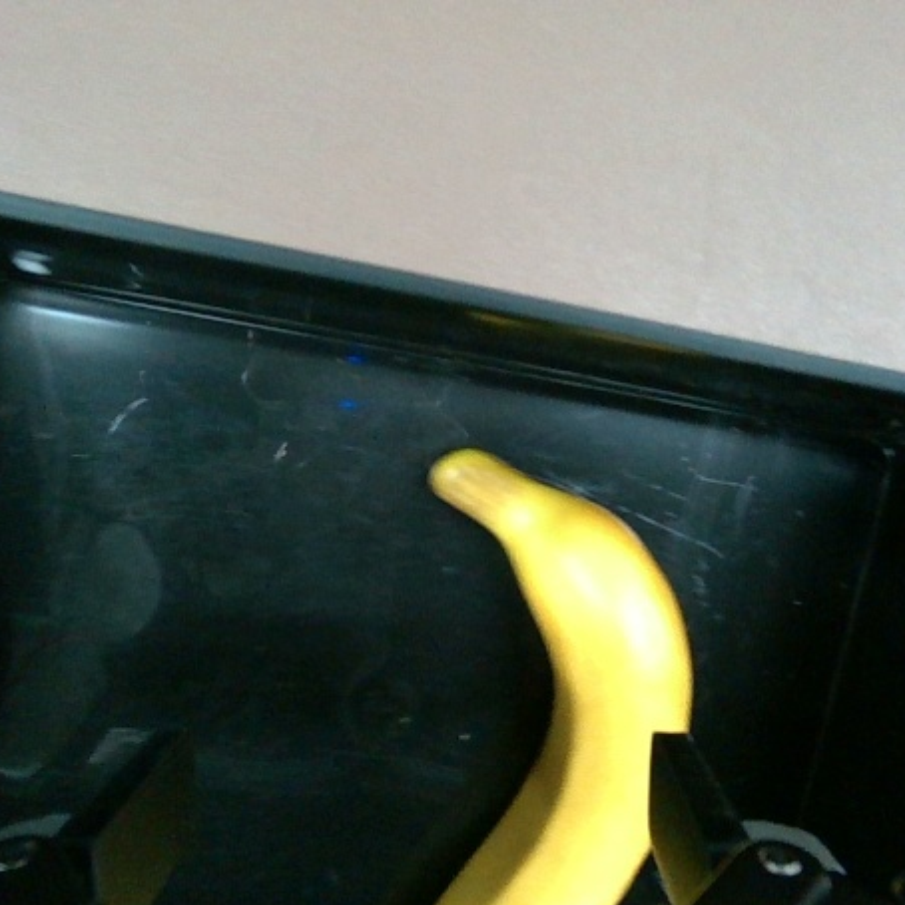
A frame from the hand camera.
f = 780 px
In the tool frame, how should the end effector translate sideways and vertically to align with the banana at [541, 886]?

right 30 mm; down 53 mm

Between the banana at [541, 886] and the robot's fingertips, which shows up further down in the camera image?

the banana at [541, 886]

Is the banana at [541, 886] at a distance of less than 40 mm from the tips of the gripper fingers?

nope

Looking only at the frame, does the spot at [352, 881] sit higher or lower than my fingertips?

lower

